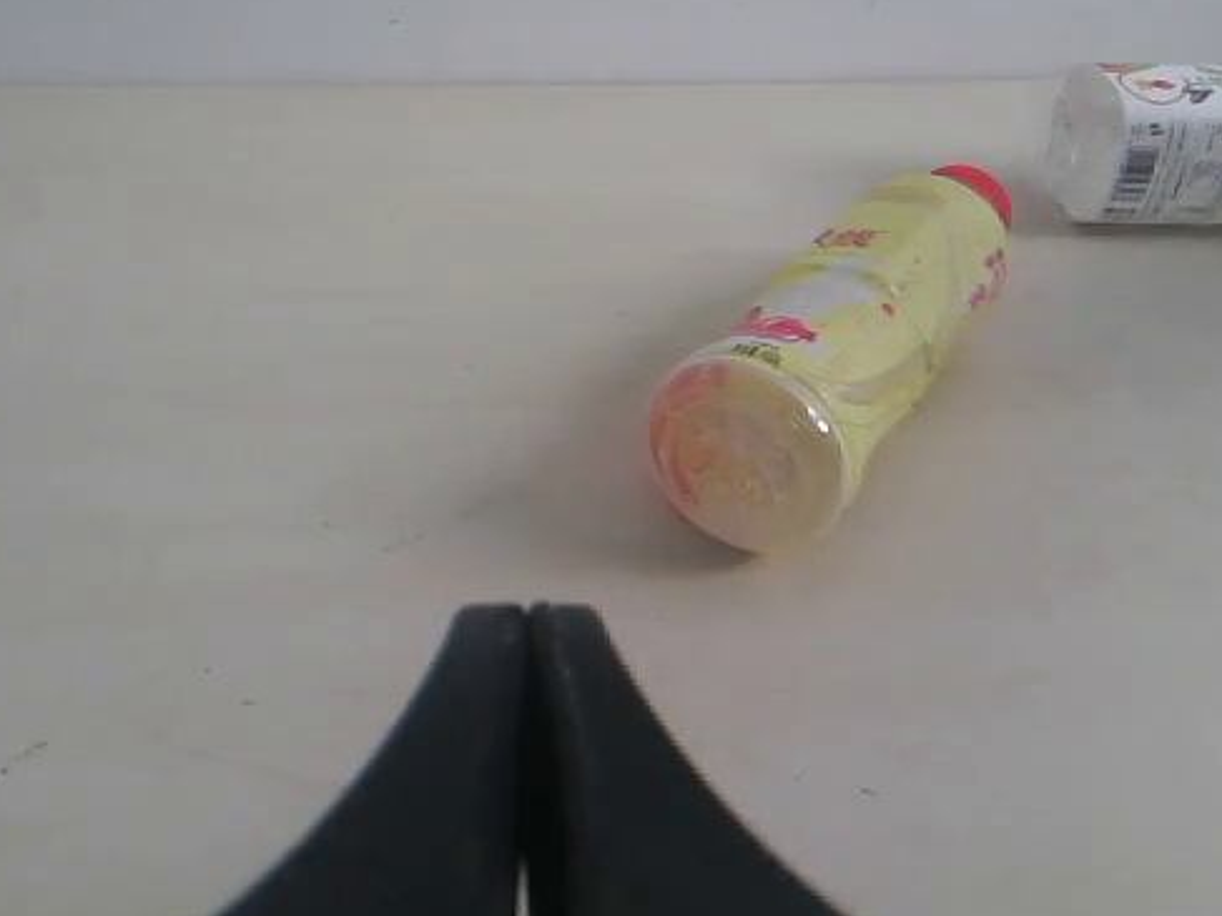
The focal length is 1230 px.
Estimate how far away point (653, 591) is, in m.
0.359
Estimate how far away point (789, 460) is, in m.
0.328
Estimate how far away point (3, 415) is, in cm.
42.1
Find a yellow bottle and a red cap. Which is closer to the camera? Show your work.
Yellow bottle: pixel (771, 417), depth ≈ 32.5 cm
Red cap: pixel (967, 174), depth ≈ 48.0 cm
Depths: 32.5 < 48.0
Closer to the camera: yellow bottle
